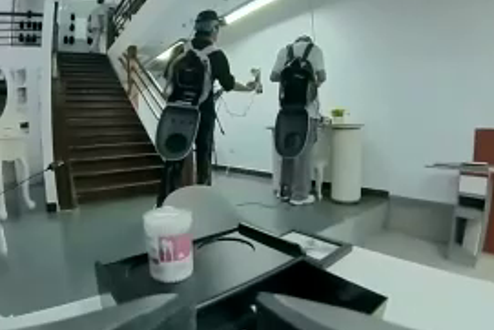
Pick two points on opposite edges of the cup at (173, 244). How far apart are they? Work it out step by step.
Actual size ≈ 5.2 cm
Endpoints: (146, 244), (192, 244)
Size in pixels = 192 - 146 = 46 px
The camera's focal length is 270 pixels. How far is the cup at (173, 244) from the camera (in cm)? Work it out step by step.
Depth = focal length × actual size / size in pixels = 270 × 5.2 / 46 = 30.5 cm
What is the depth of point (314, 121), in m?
2.465
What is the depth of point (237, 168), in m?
4.667
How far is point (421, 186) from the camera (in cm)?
229.0
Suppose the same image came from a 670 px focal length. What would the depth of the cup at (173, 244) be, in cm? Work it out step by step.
Depth = focal length × actual size / size in pixels = 670 × 5.2 / 46 = 75.7 cm
